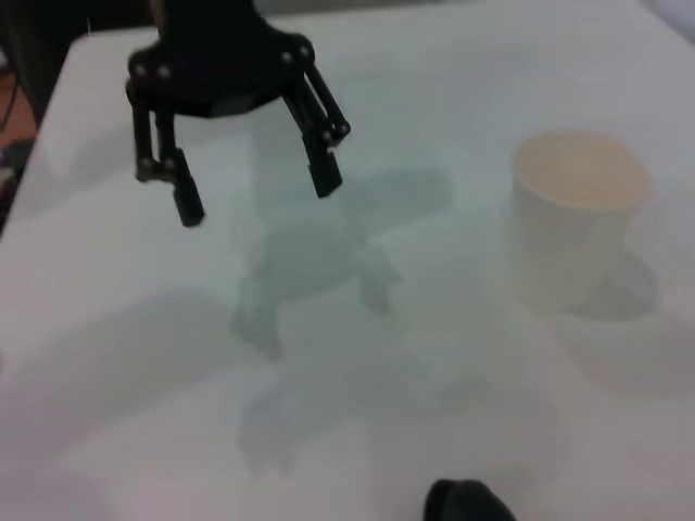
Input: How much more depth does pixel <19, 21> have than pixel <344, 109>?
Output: 36.7cm
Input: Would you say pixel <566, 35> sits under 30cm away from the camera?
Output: No
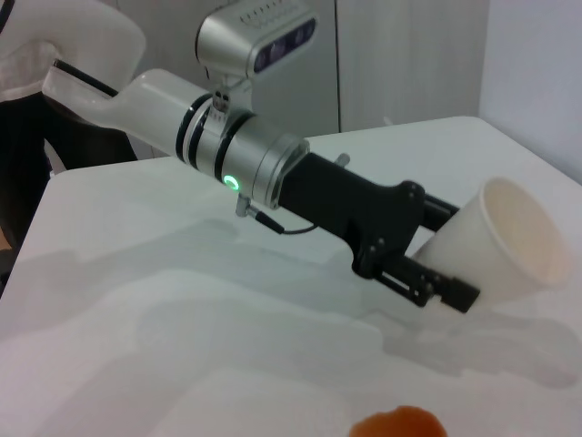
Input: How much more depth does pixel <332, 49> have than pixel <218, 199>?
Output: 113.5cm
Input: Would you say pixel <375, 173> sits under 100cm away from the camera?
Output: Yes
